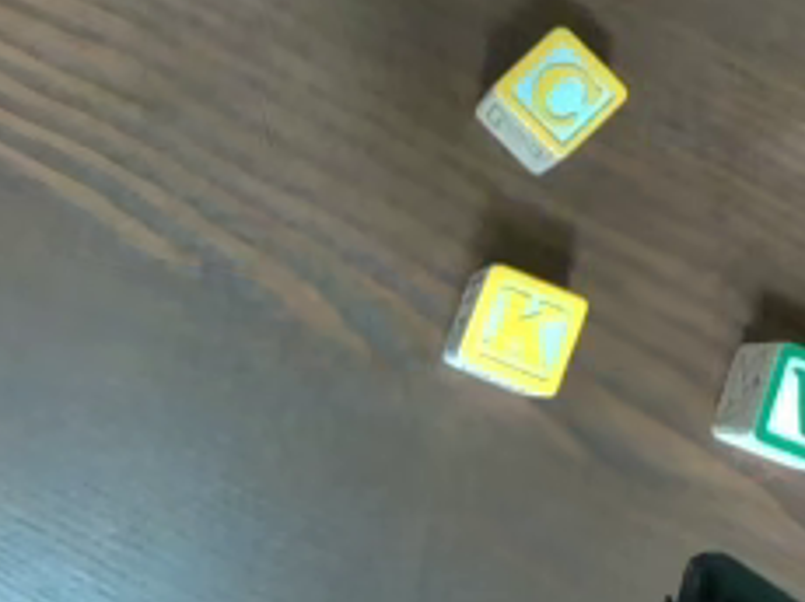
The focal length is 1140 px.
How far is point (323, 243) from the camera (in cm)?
35.8
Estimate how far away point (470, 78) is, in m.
0.367
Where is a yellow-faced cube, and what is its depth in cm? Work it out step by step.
Pixel: (544, 110)
Opposite edges: (507, 147), (596, 57)
Span in pixels = sqrt((596 - 507)^2 + (147 - 57)^2) = 127 px
Real span: about 3.7 cm
Depth = focal length * real span / span in pixels = 1140 * 3.7 / 127 = 33.2 cm
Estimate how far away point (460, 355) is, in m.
0.325
